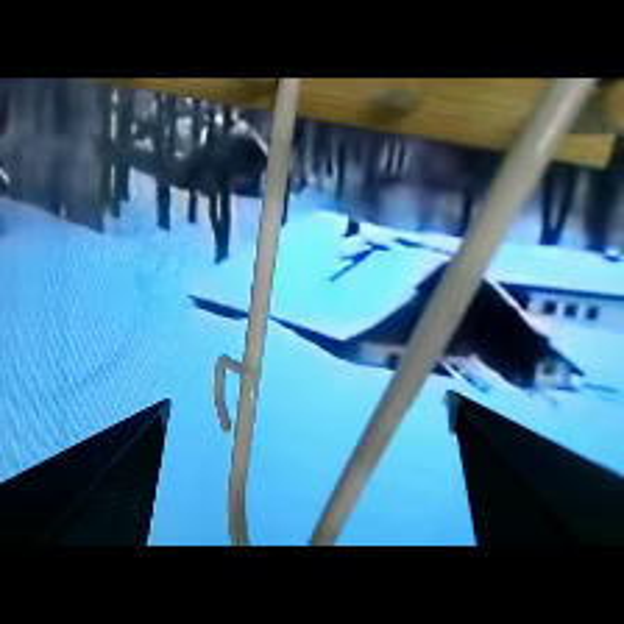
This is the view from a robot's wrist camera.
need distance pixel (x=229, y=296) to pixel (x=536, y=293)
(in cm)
Estimated: 11.7 cm.

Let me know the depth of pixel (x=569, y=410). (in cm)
Roughly 25.7 cm.

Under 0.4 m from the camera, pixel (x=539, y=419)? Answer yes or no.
yes

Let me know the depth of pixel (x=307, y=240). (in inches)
Pixel (x=307, y=240) sits about 10.1 in away.

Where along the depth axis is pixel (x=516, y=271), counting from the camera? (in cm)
It's about 25.3 cm away.

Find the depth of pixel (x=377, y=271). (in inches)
Its depth is about 10.1 in.

